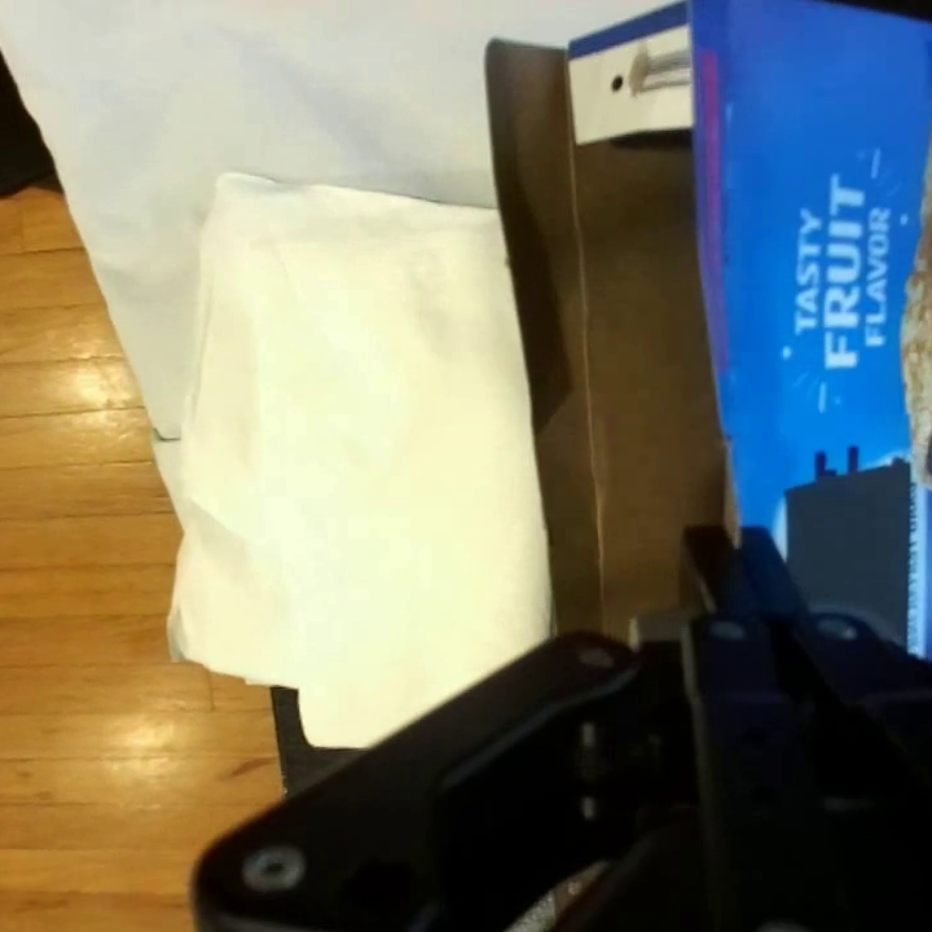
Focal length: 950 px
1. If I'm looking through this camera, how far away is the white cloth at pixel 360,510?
302 millimeters
